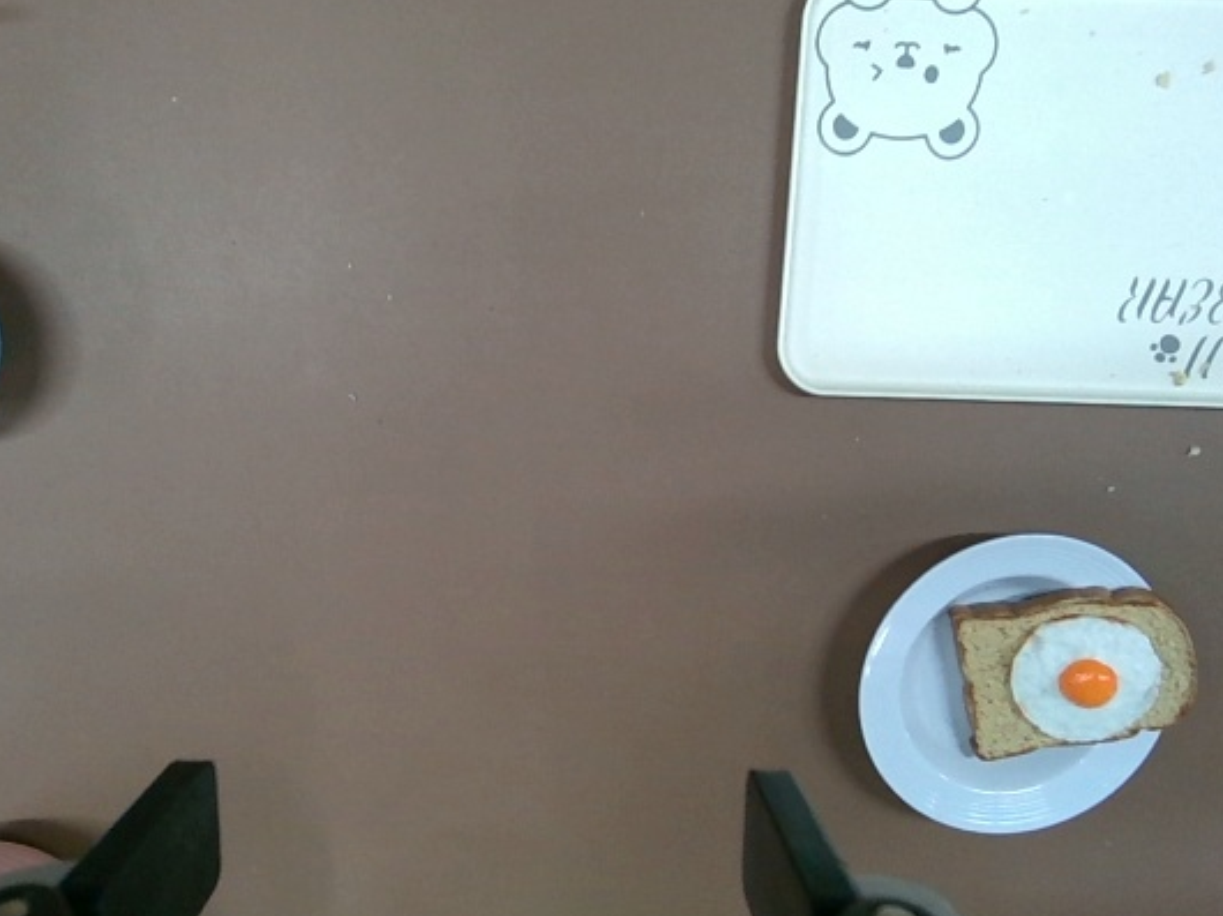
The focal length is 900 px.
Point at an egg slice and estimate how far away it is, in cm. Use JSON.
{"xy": [1083, 677], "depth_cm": 58.4}
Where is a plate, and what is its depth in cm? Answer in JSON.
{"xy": [914, 723], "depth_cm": 62.9}
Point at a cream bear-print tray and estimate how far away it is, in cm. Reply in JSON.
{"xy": [1032, 169], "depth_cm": 57.7}
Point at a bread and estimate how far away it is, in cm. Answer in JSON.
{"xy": [991, 633], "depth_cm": 58.9}
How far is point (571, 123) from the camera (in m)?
0.570
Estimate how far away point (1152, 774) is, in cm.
66.0
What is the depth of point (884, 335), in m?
0.595
